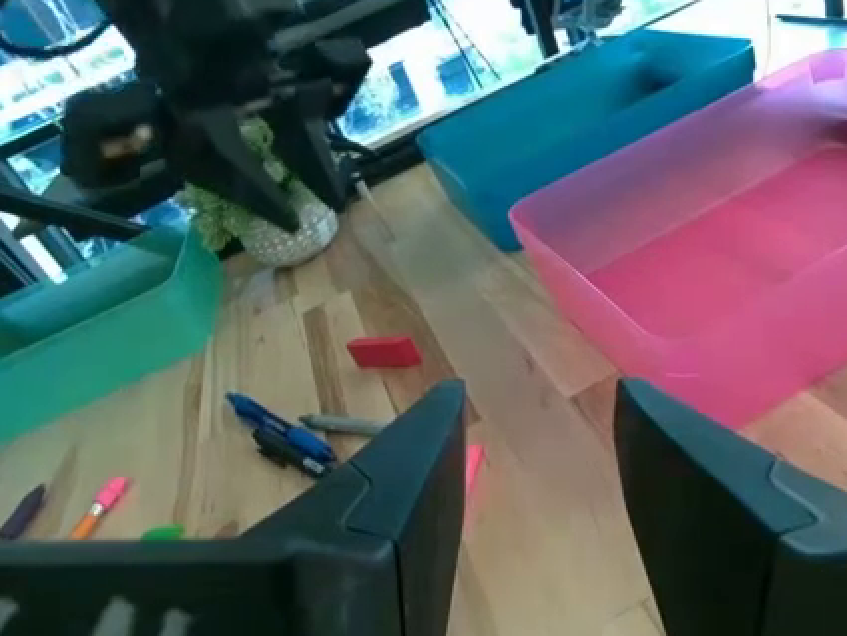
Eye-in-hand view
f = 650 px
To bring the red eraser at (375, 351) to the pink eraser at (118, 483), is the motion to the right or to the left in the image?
left
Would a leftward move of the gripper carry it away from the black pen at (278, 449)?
nope
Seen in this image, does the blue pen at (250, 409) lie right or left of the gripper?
left
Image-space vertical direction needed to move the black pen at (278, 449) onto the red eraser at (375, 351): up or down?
up
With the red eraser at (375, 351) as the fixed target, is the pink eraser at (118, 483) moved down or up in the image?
up
